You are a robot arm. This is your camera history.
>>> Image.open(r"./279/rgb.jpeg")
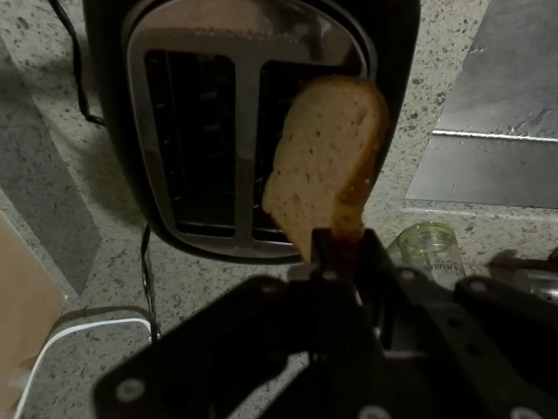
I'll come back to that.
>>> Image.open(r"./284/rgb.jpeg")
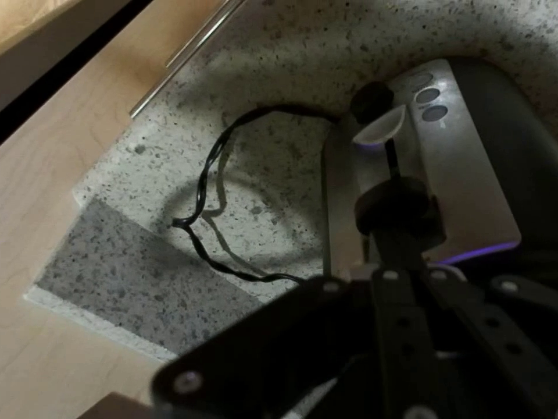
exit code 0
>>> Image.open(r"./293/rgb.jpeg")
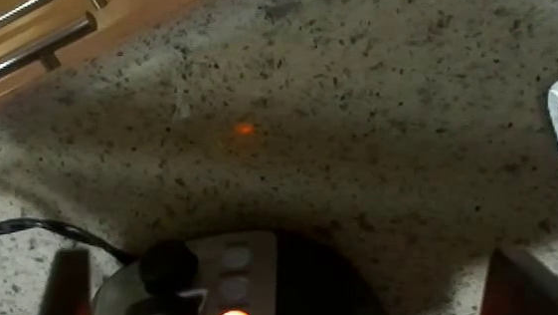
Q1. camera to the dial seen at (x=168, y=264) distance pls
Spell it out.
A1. thirty-three centimetres

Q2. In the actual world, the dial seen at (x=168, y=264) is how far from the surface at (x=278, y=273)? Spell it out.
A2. five centimetres

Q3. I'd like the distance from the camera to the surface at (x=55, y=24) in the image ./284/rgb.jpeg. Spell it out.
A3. fifty-eight centimetres

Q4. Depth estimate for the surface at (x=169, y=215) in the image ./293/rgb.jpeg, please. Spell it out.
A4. thirty-eight centimetres

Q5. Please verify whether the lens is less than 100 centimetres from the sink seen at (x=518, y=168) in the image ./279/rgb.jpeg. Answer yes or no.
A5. yes

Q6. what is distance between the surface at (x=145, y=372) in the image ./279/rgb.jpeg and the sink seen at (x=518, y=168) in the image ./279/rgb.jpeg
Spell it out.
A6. sixty-eight centimetres

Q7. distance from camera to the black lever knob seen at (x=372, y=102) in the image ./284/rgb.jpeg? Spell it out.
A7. twenty-six centimetres

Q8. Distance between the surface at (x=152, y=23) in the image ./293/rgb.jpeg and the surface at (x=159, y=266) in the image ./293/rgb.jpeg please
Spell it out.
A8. eleven centimetres

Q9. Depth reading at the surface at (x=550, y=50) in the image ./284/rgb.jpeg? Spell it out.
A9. twenty-eight centimetres

